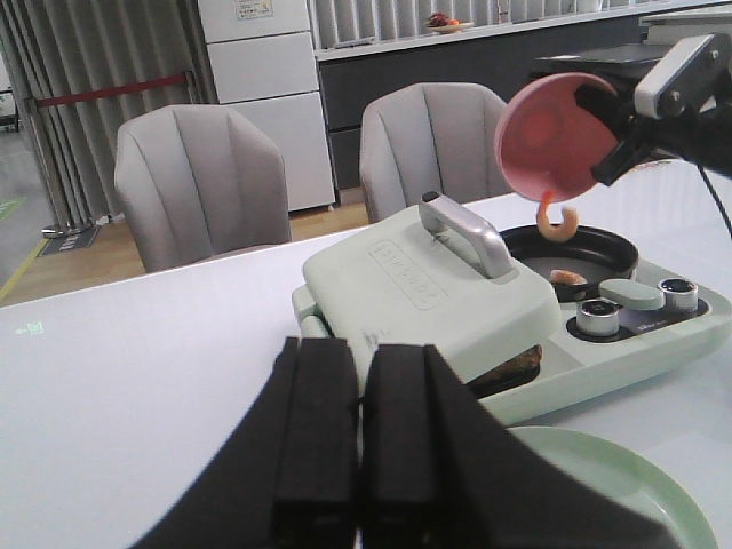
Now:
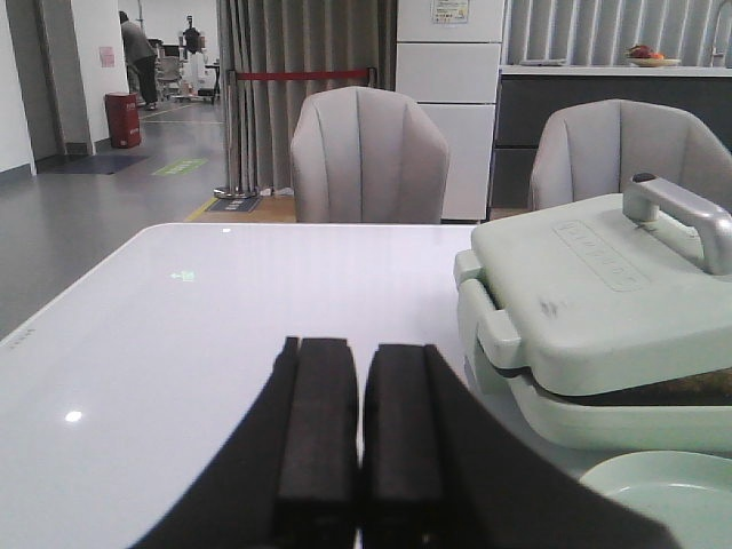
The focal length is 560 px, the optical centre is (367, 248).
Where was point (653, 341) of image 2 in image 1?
[453, 352]
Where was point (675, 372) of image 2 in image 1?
[475, 371]
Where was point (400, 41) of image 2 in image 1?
[210, 43]
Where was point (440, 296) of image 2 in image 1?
[291, 325]
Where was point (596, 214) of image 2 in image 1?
[402, 230]
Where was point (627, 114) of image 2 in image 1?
[431, 96]
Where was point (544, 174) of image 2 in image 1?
[371, 167]
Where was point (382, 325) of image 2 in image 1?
[238, 370]
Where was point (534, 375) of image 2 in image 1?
hidden
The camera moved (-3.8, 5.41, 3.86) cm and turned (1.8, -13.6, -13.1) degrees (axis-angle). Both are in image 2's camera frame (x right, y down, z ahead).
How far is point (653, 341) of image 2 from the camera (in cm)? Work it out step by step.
In image 1: (453, 352)
Lens distortion: small
Without the rotation = (453, 352) rotated by (-1.8, 13.6, 13.1) degrees = (566, 411)
Shift in x = 566 - 653 = -87 px
Pixels from centre = 566 - 367 = 199 px
Depth = (focal length * move right - pixels from centre * move ahead) / shift = (560 * (-3.8) - 199 * 3.86) / (-87) = (-2128 - 768.14) / (-87) = -2896.14 / (-87) = 33.3 cm
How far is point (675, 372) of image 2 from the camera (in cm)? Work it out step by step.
In image 1: (475, 371)
Lens distortion: small
Without the rotation = (475, 371) rotated by (-1.8, 13.6, 13.1) degrees = (586, 438)
Shift in x = 586 - 675 = -89 px
Pixels from centre = 586 - 367 = 219 px
Depth = (focal length * move right - pixels from centre * move ahead) / shift = (560 * (-3.8) - 219 * 3.86) / (-89) = (-2128 - 845.34) / (-89) = -2973.34 / (-89) = 33.4 cm
